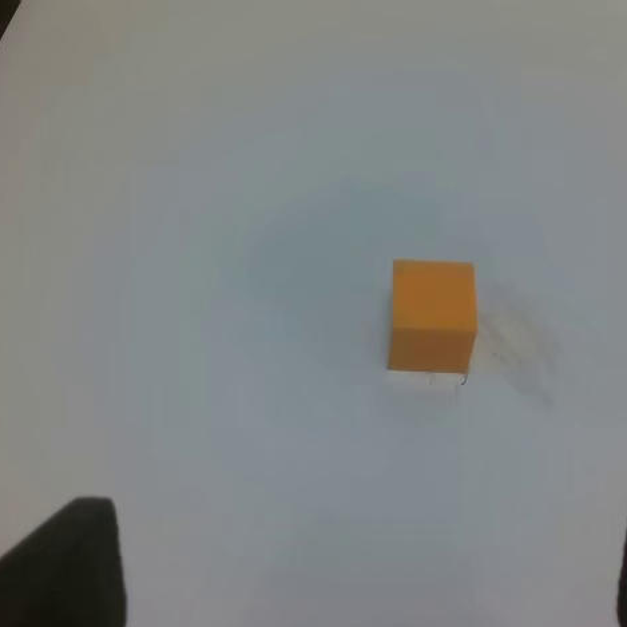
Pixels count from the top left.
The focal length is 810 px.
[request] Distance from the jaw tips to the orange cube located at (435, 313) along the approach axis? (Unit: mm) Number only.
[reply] 243
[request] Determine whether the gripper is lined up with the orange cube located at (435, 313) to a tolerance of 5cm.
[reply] No
